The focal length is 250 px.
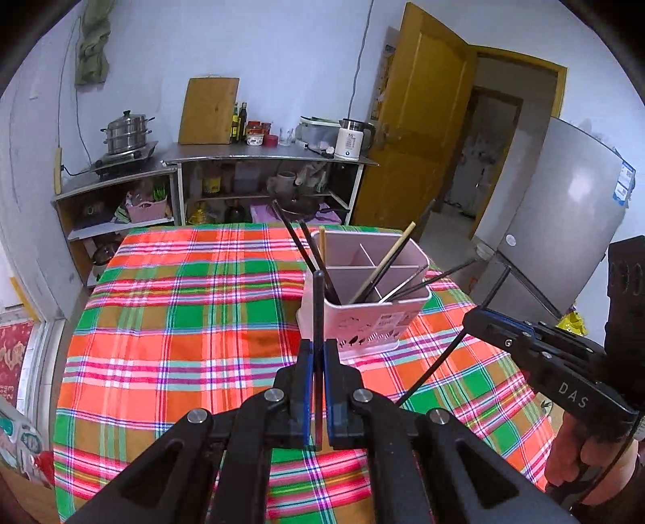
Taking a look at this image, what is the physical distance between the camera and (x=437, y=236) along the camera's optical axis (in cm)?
250.8

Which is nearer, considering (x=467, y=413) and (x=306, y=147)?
(x=467, y=413)

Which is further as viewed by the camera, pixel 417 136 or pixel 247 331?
pixel 417 136

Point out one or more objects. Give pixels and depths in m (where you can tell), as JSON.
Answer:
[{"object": "cutting board", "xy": [210, 111], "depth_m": 1.102}, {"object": "fridge", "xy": [564, 214]}, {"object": "black chopstick", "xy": [319, 306], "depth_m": 0.107}, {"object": "wooden door", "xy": [419, 121], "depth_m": 1.342}, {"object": "pink divided utensil holder", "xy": [365, 319], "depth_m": 0.279}, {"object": "kettle", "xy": [353, 139], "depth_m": 1.199}]

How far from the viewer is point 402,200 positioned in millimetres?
1776

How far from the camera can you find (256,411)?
71mm

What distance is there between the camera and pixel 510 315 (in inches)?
36.78

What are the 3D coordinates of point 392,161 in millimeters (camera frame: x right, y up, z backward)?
(495, 818, -1497)

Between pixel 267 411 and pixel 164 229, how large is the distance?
0.57 metres

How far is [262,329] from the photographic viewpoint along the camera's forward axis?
1.087ft

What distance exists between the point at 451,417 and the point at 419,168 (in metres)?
1.94

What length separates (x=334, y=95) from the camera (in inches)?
53.48

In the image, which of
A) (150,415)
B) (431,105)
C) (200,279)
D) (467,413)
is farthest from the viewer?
(431,105)

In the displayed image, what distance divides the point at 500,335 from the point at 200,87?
5.478 feet

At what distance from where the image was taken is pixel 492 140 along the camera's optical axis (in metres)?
2.54

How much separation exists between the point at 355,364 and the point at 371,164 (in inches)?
51.41

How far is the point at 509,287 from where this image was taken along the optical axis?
936mm

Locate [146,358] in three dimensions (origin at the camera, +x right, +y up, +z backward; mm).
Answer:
(-227, -100, -256)
